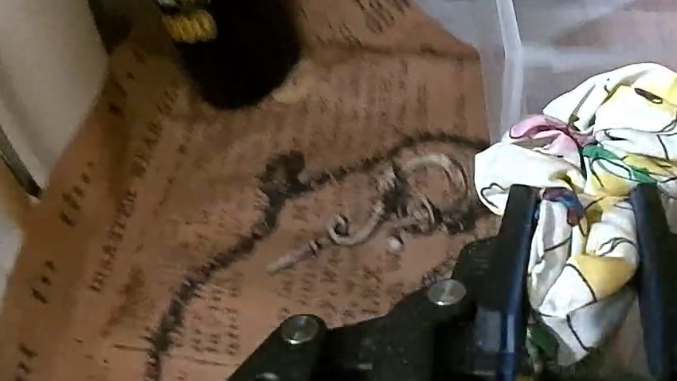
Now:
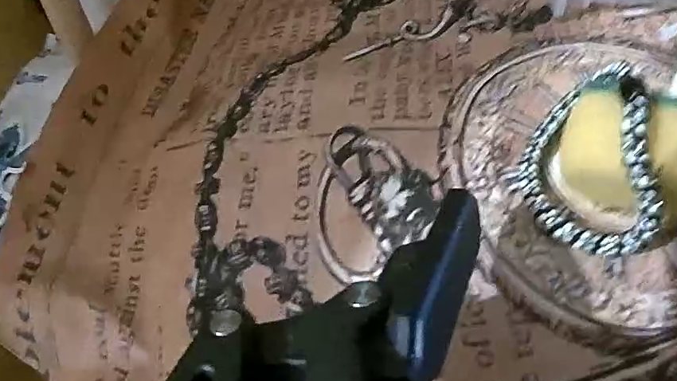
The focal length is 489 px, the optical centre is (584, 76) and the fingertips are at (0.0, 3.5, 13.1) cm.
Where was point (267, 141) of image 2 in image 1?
[200, 362]
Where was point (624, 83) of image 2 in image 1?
out of view
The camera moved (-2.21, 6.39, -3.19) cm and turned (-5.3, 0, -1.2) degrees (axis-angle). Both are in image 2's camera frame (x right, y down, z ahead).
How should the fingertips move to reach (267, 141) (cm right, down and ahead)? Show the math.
In image 1: (200, 362)
Lens distortion: too large to triangulate
Depth ~ 14.9 cm
Right of the camera ~ -11.5 cm
Down from the camera ~ 2.4 cm
From the fingertips = (right, down, depth) - fingertips = (-11.5, 2.4, 14.9) - (0.0, 3.5, 13.1) = (-11.5, -1.1, 1.8) cm
Between the fingers? no
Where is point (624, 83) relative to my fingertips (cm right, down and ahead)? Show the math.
In image 1: out of view, so can't triangulate
Depth ~ 14.0 cm
Right of the camera = (x - centre x) * depth / focal length = (624 - 584) * 14.0 / 489 = 1.1 cm
Down from the camera = (y - centre y) * depth / focal length = (83 - 76) * 14.0 / 489 = 0.2 cm
From the fingertips = (right, down, depth) - fingertips = (1.1, 0.2, 14.0) - (0.0, 3.5, 13.1) = (1.1, -3.3, 0.9) cm
Between the fingers? no
